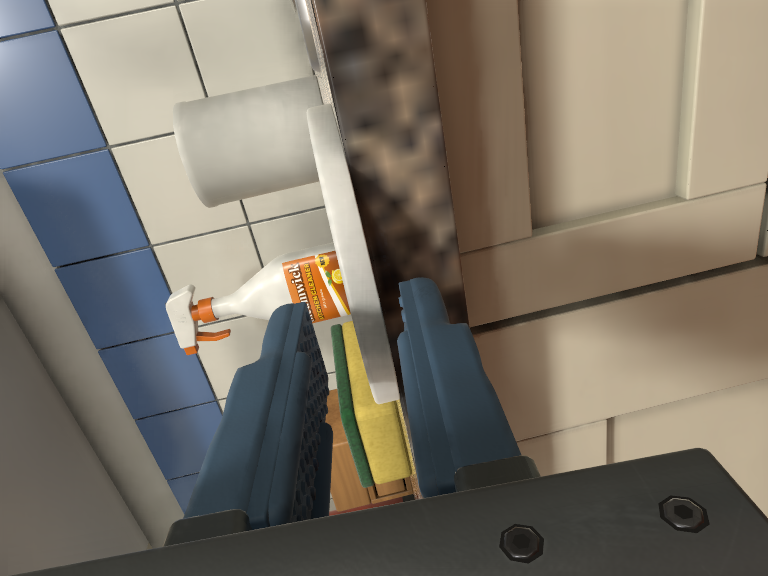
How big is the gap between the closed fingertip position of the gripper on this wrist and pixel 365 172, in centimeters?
4.7

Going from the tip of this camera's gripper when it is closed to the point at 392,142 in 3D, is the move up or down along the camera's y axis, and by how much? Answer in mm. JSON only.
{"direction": "up", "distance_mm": 56}

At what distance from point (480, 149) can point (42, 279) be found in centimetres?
80.7

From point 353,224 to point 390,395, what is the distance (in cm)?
6.4

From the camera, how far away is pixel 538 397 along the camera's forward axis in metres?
0.25

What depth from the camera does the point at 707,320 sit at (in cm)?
24.6

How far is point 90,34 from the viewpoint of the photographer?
65.0 cm

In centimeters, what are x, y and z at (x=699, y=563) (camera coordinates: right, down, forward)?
(3.1, 2.7, 5.1)

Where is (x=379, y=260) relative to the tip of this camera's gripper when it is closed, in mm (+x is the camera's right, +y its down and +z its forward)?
(5, -22, 13)

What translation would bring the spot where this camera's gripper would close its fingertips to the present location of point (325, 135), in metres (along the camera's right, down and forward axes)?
(-0.011, -0.060, 0.004)

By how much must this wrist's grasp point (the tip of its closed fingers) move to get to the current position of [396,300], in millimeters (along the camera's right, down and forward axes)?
(11, -9, 20)

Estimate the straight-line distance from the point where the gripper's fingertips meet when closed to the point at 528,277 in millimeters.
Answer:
99

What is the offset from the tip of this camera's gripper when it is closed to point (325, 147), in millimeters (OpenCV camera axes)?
(-11, -55, 1)

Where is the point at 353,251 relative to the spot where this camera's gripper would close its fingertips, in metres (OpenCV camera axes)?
(-0.002, -0.023, -0.008)

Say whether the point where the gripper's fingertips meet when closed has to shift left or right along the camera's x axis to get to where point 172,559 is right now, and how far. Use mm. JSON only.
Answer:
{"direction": "left", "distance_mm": 20}

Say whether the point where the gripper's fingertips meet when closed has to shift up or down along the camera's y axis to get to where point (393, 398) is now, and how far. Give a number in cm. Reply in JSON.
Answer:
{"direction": "down", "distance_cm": 2.6}

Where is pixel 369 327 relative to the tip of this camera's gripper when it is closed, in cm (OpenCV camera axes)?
(0.2, -0.2, -0.2)

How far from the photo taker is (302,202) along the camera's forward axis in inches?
30.68

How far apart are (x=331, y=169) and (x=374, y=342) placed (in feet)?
0.17

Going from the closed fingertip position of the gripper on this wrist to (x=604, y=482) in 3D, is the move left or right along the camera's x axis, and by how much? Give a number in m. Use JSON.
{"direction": "right", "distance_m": 0.033}
